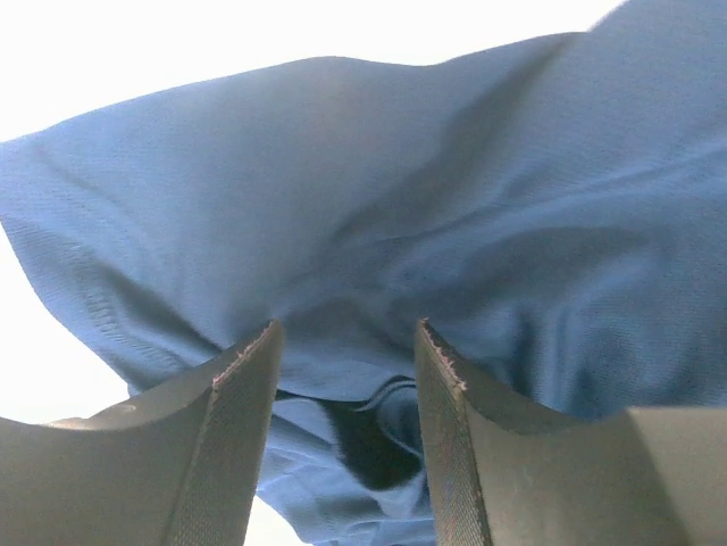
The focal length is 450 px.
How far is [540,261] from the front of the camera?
0.146 metres

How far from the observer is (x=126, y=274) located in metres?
0.144

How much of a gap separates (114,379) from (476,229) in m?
0.162

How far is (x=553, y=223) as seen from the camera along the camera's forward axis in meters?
0.140

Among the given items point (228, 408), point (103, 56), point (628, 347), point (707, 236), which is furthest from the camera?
point (628, 347)

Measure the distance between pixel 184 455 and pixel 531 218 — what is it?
115mm

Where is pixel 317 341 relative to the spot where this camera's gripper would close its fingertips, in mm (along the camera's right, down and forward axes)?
(-10, 6, 10)

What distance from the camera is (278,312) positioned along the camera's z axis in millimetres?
154

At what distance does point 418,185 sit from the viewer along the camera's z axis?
129 millimetres

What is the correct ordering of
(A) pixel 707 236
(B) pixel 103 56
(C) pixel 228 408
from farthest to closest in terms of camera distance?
(A) pixel 707 236 > (B) pixel 103 56 > (C) pixel 228 408

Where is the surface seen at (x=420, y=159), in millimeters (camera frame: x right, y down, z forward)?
(16, -33, 125)

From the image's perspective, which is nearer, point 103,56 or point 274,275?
point 103,56

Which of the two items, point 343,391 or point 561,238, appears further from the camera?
point 343,391

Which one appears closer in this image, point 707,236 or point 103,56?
point 103,56

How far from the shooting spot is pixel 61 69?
0.113 m

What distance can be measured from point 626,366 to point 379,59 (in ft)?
0.458

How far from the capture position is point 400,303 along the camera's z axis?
0.516 feet

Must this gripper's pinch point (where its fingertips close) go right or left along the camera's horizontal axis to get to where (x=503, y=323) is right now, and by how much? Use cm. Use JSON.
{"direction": "right", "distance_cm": 5.6}

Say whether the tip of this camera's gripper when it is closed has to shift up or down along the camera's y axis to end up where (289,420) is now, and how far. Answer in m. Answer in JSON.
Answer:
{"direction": "down", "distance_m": 0.044}

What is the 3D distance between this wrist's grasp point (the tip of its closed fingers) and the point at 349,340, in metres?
0.012

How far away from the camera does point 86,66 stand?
11.2cm

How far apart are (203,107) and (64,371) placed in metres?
0.137

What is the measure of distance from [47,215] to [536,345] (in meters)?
0.165

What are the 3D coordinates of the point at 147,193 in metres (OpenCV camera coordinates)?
(-0.062, -0.024, 0.127)

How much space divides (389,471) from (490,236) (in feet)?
0.393

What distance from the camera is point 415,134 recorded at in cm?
12.1

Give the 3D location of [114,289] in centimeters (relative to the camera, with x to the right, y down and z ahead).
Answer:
(-8.1, 0.4, 14.3)
